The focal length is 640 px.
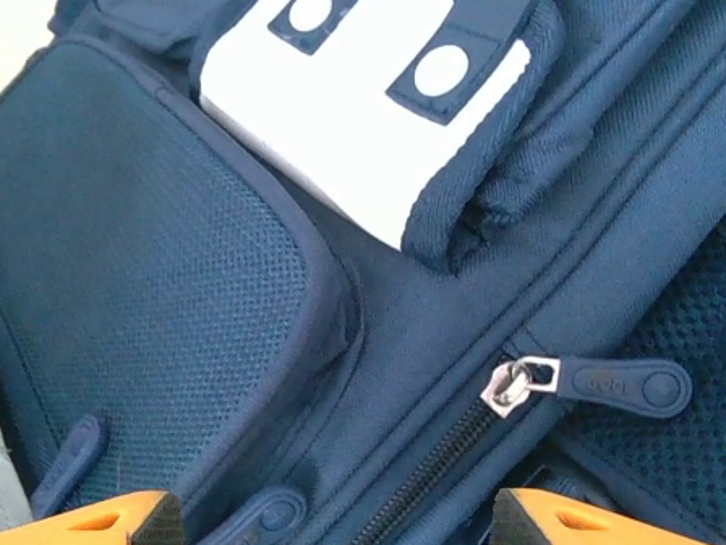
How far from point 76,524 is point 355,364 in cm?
8.2

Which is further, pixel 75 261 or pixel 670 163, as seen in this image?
pixel 75 261

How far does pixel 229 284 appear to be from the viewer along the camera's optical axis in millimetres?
158

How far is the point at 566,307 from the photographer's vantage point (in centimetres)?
14.2

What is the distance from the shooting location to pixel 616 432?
14.8cm

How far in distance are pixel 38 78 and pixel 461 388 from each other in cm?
21.3

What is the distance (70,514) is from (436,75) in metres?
0.126

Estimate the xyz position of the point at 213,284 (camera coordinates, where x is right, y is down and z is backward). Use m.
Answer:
(-0.038, 0.003, -0.160)

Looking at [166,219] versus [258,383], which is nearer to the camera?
[258,383]

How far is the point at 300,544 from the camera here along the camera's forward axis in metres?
0.141

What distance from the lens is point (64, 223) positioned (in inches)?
8.04

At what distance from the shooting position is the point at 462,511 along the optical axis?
142mm

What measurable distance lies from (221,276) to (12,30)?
0.426 meters

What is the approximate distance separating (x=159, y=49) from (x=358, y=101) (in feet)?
0.392

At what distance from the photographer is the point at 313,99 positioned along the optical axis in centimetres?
18.0

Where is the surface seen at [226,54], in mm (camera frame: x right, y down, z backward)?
(-45, -71, -208)

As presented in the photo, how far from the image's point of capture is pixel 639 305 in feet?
0.475

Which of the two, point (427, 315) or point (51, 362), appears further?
point (51, 362)

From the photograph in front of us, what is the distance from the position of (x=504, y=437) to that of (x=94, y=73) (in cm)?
18.9

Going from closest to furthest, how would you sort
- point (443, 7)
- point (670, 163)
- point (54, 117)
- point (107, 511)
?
point (107, 511) → point (670, 163) → point (443, 7) → point (54, 117)

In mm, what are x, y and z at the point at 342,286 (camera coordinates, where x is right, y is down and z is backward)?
(-5, 3, -148)

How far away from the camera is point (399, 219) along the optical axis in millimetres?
150

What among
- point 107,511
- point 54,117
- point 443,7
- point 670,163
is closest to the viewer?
point 107,511
